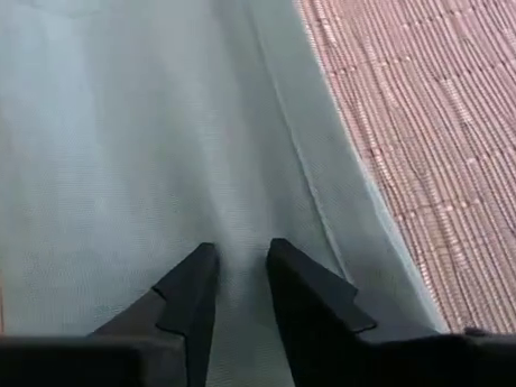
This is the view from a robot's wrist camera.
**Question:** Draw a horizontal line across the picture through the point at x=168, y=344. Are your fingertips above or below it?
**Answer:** above

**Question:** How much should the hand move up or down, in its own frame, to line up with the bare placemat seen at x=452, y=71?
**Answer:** up: 55 millimeters

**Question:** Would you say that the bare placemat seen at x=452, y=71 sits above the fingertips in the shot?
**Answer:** yes

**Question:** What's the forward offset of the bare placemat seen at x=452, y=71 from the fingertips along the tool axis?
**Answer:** ~37 millimeters

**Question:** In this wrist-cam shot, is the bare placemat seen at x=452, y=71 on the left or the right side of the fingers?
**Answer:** right

